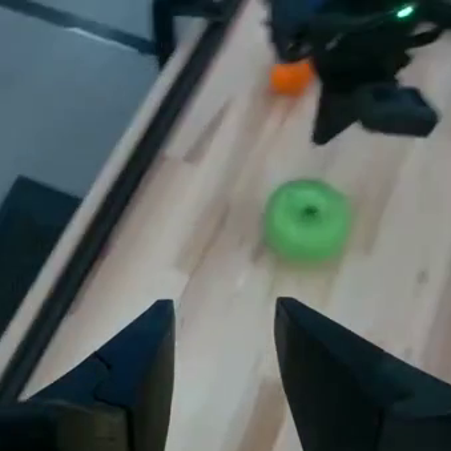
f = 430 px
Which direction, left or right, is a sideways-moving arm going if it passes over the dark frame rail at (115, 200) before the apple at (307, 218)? right
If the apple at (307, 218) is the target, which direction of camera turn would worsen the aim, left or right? left
